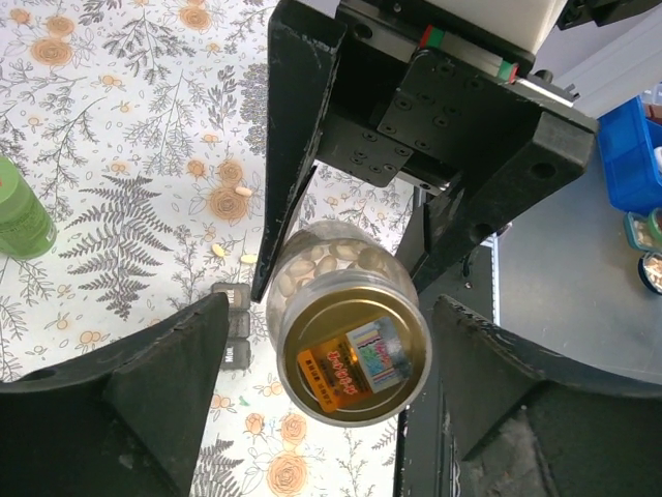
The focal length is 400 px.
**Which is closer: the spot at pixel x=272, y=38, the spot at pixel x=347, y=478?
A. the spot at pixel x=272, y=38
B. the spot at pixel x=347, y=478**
A.

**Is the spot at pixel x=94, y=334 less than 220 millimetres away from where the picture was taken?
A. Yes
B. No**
B.

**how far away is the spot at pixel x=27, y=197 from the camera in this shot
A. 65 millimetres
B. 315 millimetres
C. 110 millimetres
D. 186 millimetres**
B.

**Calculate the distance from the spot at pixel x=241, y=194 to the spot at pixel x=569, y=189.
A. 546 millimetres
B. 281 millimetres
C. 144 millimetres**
A.

